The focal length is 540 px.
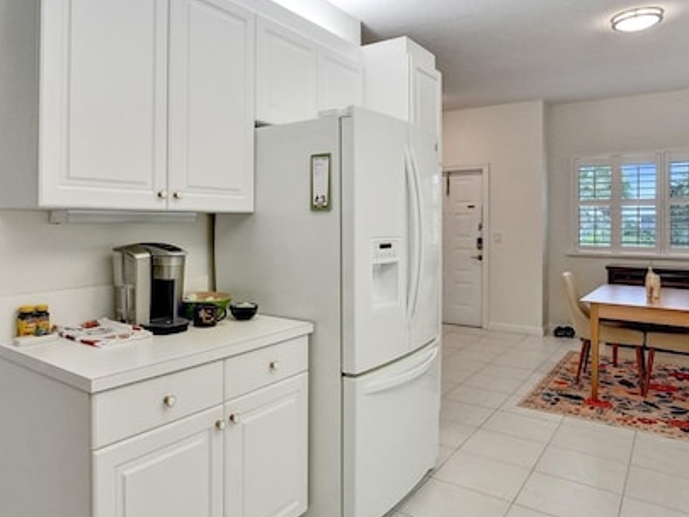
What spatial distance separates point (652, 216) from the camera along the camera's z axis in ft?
21.1

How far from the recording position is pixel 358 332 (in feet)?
7.38

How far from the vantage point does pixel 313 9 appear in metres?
3.23

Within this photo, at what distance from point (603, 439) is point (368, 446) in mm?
2002

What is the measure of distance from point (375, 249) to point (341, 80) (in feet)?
4.31

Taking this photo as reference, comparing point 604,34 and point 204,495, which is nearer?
point 204,495

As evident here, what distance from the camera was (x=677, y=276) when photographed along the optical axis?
6114 millimetres

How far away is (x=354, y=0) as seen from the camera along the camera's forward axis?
339 cm

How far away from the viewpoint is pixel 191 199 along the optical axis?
2128 millimetres

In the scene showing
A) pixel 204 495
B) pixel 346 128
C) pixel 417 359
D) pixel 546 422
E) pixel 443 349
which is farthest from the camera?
pixel 443 349

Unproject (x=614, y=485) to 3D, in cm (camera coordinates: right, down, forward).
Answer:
(134, 114, 304)

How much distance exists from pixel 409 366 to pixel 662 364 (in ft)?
13.0

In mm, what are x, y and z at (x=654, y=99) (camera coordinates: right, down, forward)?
(3323, -1753, 6304)

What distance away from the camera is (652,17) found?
3827 mm

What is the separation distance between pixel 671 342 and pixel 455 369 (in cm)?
162

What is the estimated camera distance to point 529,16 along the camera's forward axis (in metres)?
3.80

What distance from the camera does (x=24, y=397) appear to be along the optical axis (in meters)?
1.68

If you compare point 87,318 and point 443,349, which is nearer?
point 87,318

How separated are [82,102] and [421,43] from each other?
3.18m

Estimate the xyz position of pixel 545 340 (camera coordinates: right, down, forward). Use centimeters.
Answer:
(214, 88, 635)

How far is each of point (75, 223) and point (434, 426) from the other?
206cm

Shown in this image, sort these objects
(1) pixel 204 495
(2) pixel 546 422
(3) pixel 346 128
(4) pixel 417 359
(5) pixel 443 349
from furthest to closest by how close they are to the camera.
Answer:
(5) pixel 443 349
(2) pixel 546 422
(4) pixel 417 359
(3) pixel 346 128
(1) pixel 204 495
